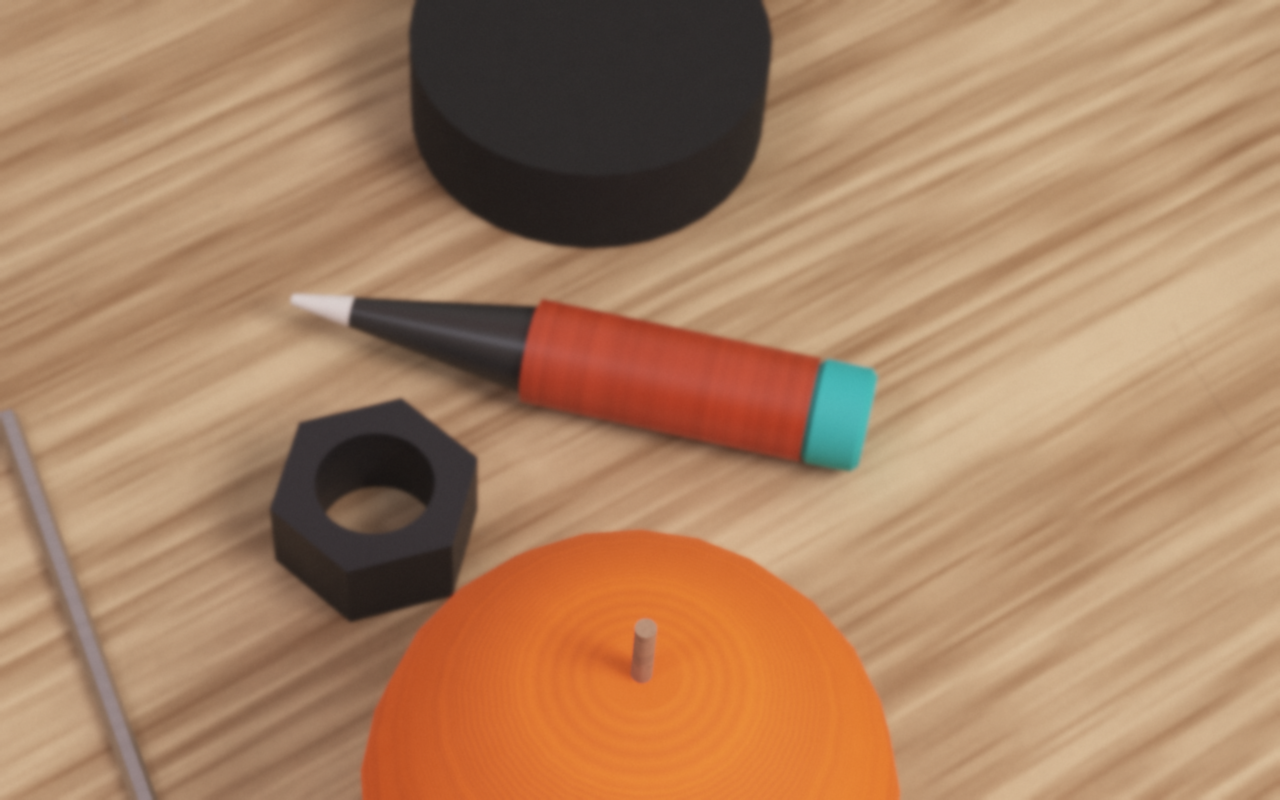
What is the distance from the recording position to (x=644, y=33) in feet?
1.454

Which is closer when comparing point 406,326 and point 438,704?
point 438,704

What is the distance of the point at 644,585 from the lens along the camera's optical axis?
33.8 cm

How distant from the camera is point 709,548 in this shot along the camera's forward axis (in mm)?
351

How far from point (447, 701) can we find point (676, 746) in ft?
0.092

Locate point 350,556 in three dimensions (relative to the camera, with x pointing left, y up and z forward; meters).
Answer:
(0.039, -0.021, 0.391)

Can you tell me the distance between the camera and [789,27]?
0.469 m

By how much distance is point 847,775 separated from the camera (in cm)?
33.4

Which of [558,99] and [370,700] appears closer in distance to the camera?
[370,700]

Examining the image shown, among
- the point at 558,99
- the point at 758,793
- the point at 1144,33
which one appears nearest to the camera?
the point at 758,793

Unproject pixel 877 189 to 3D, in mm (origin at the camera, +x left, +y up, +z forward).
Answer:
(-37, 33, 451)

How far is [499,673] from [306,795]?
0.210ft

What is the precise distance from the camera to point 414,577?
39.7 centimetres

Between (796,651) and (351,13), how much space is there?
171mm

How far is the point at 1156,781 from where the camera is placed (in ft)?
1.289

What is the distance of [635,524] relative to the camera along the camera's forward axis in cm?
41.3

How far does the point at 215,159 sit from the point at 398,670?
127 millimetres

